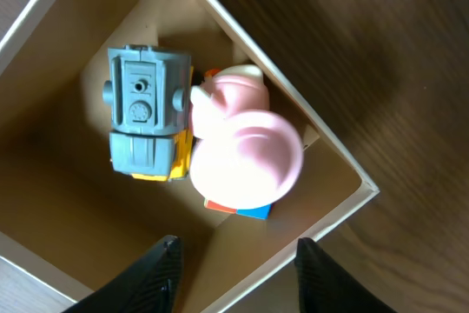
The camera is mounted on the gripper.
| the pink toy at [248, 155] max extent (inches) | 3.9 |
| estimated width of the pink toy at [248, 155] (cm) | 6.5 |
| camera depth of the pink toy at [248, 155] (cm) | 15.9 |
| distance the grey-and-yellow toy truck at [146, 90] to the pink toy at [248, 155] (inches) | 2.7 |
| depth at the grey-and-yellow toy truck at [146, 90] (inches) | 6.4 |
